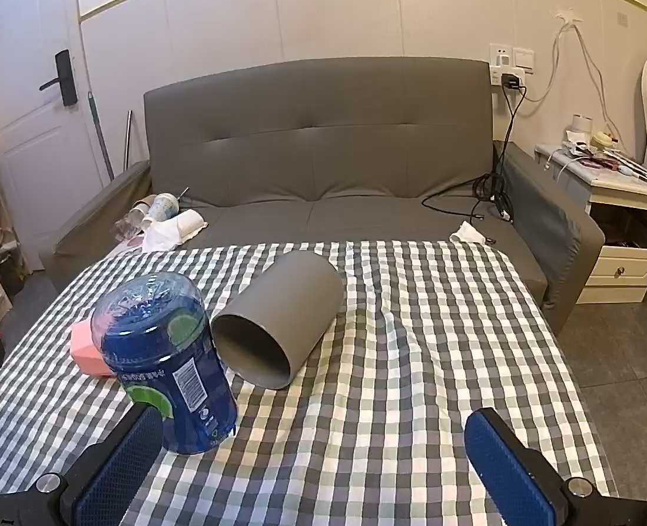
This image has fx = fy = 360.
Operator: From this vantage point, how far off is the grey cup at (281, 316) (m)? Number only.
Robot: 0.24
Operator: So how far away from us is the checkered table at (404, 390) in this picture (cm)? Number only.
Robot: 25
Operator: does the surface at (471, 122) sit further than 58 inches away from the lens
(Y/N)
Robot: N
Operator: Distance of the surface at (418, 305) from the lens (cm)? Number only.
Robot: 33
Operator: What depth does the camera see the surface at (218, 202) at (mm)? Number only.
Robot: 1181
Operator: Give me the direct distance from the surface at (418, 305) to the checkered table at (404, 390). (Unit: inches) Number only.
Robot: 4
